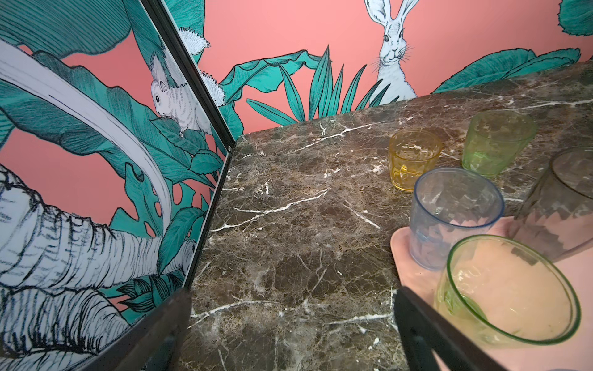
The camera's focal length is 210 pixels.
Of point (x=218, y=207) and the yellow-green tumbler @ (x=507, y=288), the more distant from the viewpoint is point (x=218, y=207).
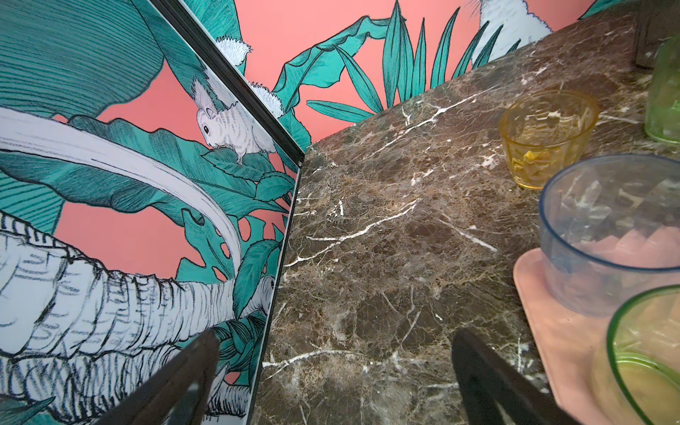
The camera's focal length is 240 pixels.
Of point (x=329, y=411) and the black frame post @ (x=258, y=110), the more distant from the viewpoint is the black frame post @ (x=258, y=110).
